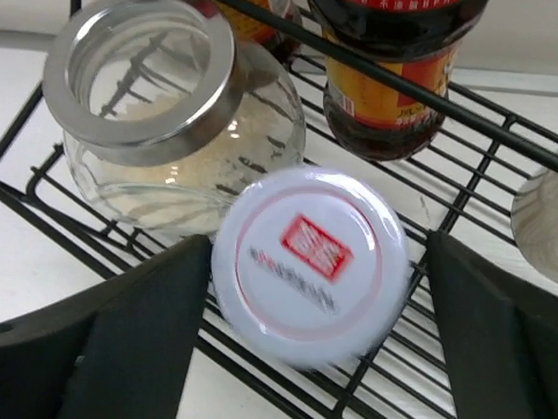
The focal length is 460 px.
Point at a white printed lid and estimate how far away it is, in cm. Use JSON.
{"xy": [310, 263], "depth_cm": 13.8}
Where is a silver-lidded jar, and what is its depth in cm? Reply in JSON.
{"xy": [176, 112], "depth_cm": 15.1}
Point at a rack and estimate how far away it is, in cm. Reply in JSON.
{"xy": [384, 404], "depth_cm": 33.7}
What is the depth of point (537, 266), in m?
0.224
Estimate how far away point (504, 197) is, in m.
0.388
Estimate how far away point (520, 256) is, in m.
0.371
